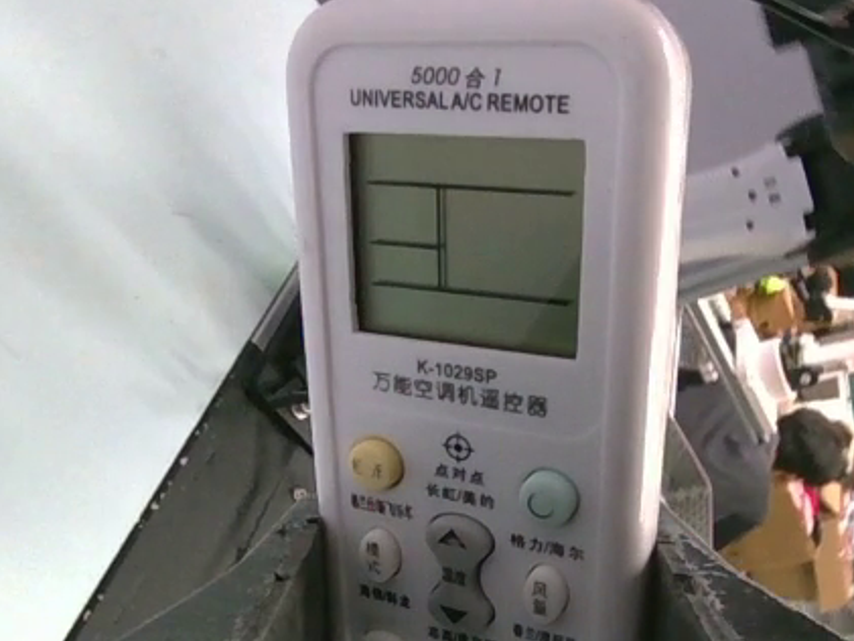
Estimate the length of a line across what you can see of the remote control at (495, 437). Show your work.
Real size ≈ 4.7 cm
Endpoints: (311, 437), (666, 437)
Size in pixels = 666 - 311 = 355 px
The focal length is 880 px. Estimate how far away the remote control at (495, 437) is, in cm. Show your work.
Distance from the camera = focal length × real size / size in pixels = 880 × 4.7 / 355 = 11.7 cm
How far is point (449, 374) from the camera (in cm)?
10.8
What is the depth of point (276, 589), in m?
0.10
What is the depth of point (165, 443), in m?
0.47
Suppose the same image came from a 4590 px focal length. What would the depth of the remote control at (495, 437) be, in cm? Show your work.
Distance from the camera = focal length × real size / size in pixels = 4590 × 4.7 / 355 = 60.8 cm
